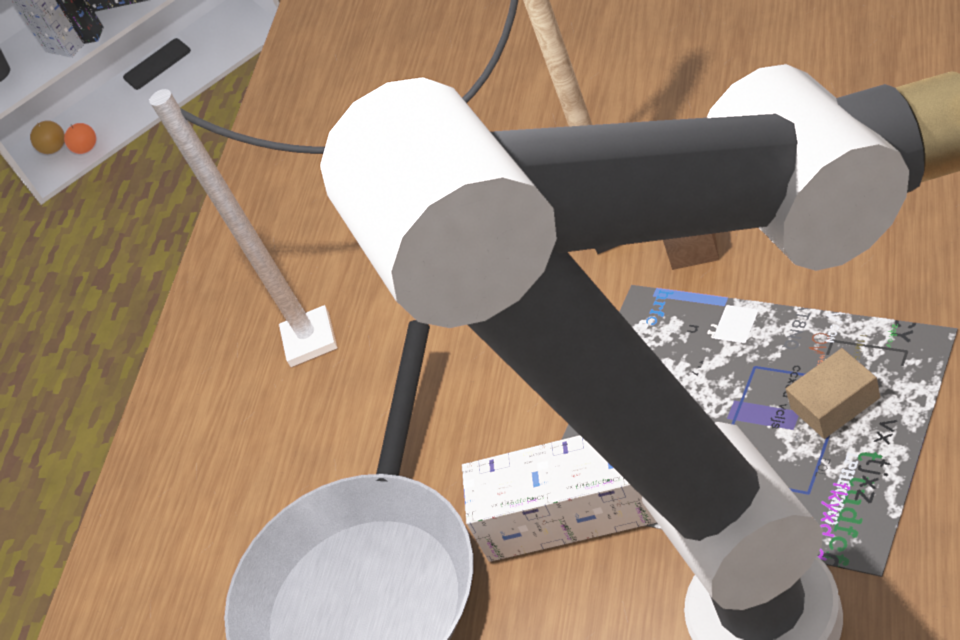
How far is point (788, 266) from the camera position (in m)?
1.522

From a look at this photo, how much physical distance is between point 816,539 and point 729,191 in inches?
12.98

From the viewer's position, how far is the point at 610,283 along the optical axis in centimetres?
158.0

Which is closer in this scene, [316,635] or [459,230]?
[459,230]

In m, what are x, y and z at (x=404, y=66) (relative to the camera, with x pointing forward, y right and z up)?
(1.918, -0.095, 0.318)

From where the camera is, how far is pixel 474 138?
2.670ft

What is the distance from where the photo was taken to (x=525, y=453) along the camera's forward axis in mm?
1384

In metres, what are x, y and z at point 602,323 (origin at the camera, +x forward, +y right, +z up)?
(0.927, 0.074, -0.002)

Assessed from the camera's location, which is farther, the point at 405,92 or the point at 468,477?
the point at 468,477

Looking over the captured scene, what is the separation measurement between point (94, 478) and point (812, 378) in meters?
1.575

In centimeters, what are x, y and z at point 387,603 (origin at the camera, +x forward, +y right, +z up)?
(140.8, -8.5, -26.1)

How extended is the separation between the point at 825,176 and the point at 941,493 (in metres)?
0.462

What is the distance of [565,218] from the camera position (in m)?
0.858

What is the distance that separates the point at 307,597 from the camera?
1440 mm

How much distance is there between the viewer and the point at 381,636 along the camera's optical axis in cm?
138.7

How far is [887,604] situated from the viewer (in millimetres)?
1261

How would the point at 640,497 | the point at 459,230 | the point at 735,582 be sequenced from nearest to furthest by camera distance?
the point at 459,230 < the point at 735,582 < the point at 640,497

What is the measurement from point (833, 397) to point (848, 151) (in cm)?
45.4

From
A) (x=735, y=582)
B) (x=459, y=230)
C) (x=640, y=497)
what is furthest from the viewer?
(x=640, y=497)

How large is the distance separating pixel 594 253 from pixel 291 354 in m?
0.341

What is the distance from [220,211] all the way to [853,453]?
64.4cm

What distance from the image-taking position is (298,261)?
174.8 centimetres
